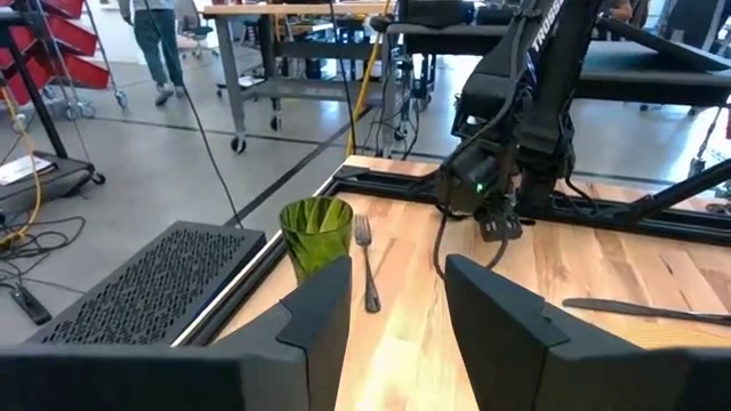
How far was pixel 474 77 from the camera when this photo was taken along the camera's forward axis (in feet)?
1.48

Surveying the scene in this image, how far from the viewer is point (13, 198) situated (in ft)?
6.76

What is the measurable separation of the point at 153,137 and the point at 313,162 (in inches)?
61.12

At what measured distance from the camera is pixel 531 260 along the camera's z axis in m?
0.55

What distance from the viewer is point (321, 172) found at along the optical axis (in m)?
2.61

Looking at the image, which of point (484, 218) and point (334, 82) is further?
point (334, 82)

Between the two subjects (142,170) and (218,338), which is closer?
(218,338)

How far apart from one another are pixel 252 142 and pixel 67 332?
2653 millimetres

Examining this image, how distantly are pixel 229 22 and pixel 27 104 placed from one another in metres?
1.82

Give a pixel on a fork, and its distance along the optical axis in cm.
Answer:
(366,263), 54.9 cm

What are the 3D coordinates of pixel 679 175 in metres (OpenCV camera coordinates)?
(2.044, -0.228, 2.414)

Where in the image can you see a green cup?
(316, 232)

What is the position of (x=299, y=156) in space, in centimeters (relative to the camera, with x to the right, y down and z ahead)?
(-52.9, -40.6, 284.7)

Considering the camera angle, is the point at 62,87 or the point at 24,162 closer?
the point at 24,162

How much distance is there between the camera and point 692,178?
1.837 ft

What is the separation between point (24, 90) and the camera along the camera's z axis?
8.728 ft

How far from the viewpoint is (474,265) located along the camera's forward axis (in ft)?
0.32

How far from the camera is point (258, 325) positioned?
0.209 feet

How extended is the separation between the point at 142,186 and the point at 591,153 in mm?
3179

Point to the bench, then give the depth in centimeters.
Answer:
[640,268], 53.6 centimeters
